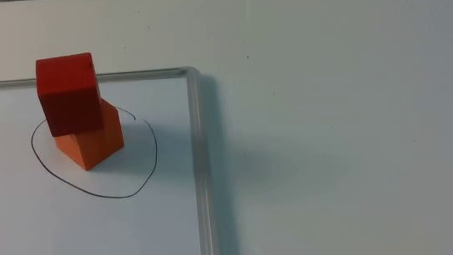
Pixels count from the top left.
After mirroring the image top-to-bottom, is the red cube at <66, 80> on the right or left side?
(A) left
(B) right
(A)
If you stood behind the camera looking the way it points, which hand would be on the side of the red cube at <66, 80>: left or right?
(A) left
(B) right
(A)
